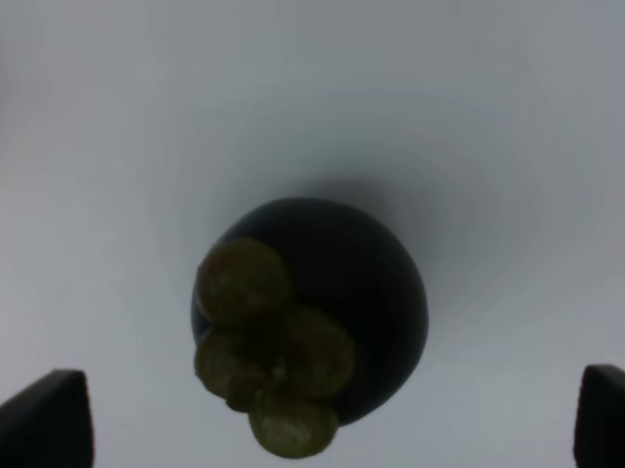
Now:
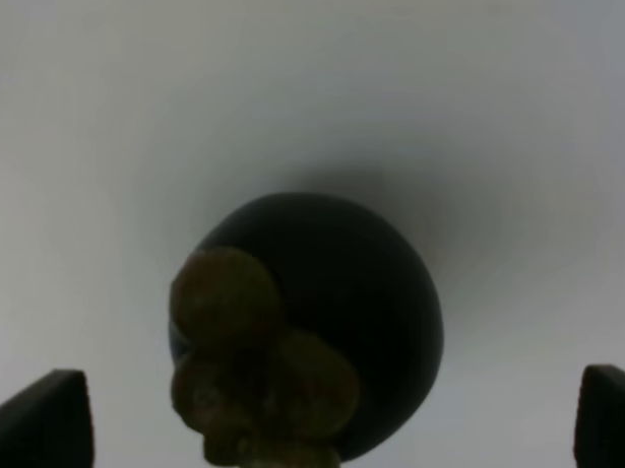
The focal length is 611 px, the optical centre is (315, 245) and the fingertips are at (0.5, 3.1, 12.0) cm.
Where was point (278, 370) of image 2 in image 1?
[287, 341]
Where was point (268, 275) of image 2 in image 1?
[281, 262]
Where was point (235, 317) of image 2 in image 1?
[252, 295]
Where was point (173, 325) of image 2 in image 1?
[198, 303]
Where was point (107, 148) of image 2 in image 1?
[138, 160]
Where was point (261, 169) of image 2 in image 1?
[273, 178]
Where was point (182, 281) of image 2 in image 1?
[208, 265]
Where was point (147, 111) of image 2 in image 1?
[174, 129]
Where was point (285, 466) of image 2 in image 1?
[291, 421]
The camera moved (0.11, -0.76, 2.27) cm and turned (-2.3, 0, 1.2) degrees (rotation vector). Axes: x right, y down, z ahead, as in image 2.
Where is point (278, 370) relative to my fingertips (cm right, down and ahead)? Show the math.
Same point in image 1: (287, 341)
Lens distortion: small
With the camera's turn undone = (287, 341) rotated by (2.3, 0, -1.2) degrees = (289, 317)
Parallax in y = 317 - 370 = -53 px
Pixels from centre = 317 - 245 = 72 px
Depth = (focal length * move down - pixels from centre * move ahead) / parallax = (611 * (-0.76) - 72 * 2.27) / (-53) = (-464.36 - 163.44) / (-53) = -627.8 / (-53) = 11.8 cm
Right of the camera = (x - centre x) * depth / focal length = (278 - 315) * 11.8 / 611 = -0.7 cm
Down from the camera = (y - centre y) * depth / focal length = (370 - 245) * 11.8 / 611 = 2.4 cm
Offset = (right, down, depth) - fingertips = (-0.7, 2.4, 11.8) - (0.5, 3.1, 12.0) = (-1.2, -0.7, -0.2) cm
Between the fingers? yes
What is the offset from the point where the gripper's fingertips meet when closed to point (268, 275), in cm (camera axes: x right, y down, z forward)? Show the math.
Same point in image 1: (281, 262)
Lens distortion: small
With the camera's turn undone = (281, 262) rotated by (2.3, 0, -1.2) degrees = (281, 238)
Parallax in y = 238 - 275 = -37 px
Pixels from centre = 238 - 245 = -7 px
Depth = (focal length * move down - pixels from centre * move ahead) / parallax = (611 * (-0.76) - (-7) * 2.27) / (-37) = (-464.36 - (-15.89)) / (-37) = -448.47 / (-37) = 12.1 cm
Right of the camera = (x - centre x) * depth / focal length = (268 - 315) * 12.1 / 611 = -0.9 cm
Down from the camera = (y - centre y) * depth / focal length = (275 - 245) * 12.1 / 611 = 0.6 cm
Offset = (right, down, depth) - fingertips = (-0.9, 0.6, 12.1) - (0.5, 3.1, 12.0) = (-1.4, -2.5, 0.1) cm
Between the fingers? no
